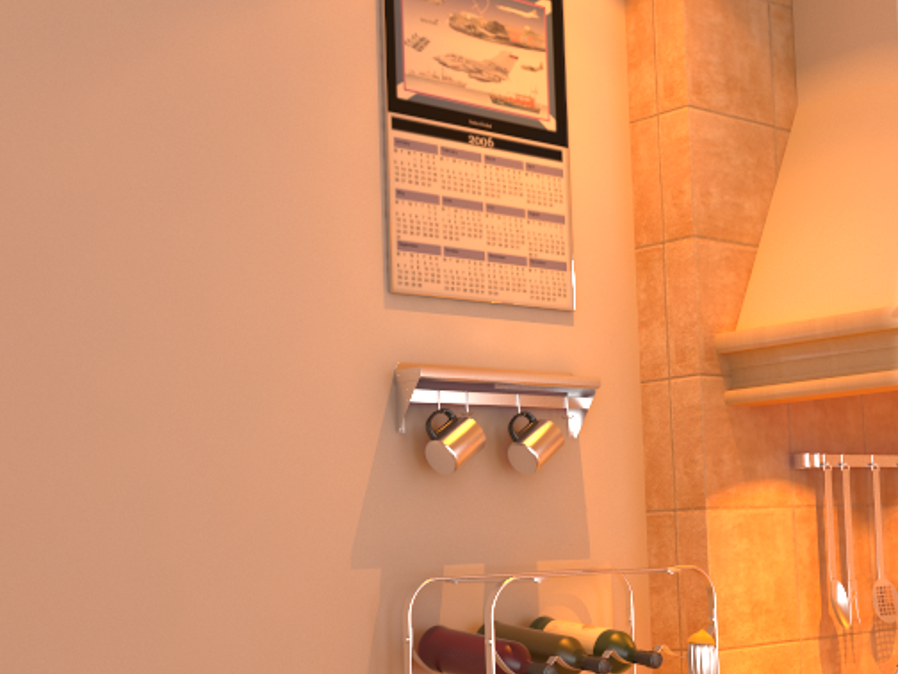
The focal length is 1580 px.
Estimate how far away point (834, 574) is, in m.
3.031
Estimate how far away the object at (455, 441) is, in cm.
257.9
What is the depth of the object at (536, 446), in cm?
270.6
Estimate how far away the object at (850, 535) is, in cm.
309.4
